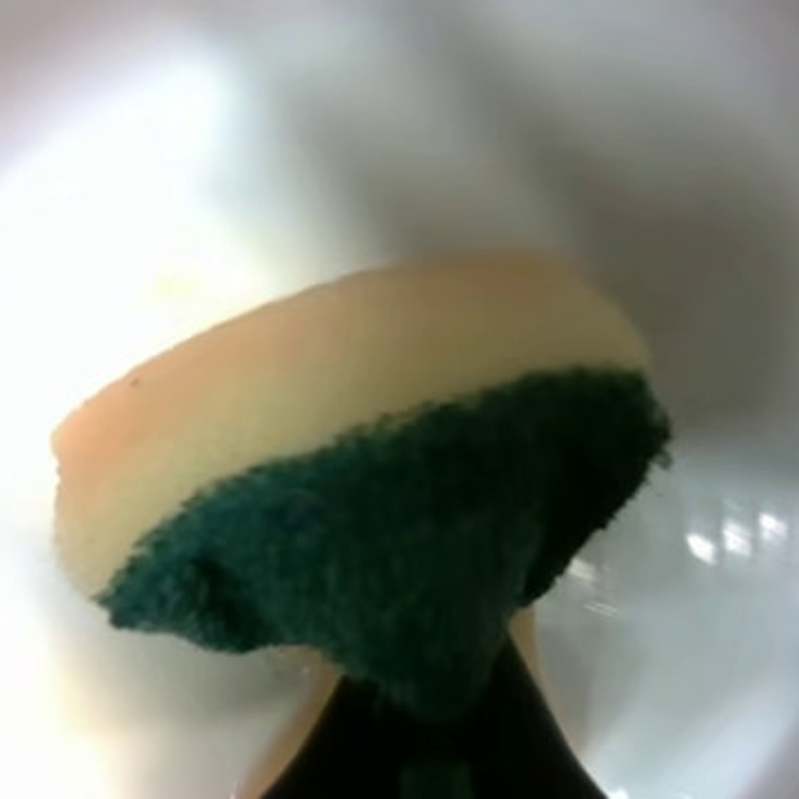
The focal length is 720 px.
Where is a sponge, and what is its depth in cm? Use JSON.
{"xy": [347, 473], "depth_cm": 7.6}
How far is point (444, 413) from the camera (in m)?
0.078
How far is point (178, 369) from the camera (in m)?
0.080
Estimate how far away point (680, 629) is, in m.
0.107
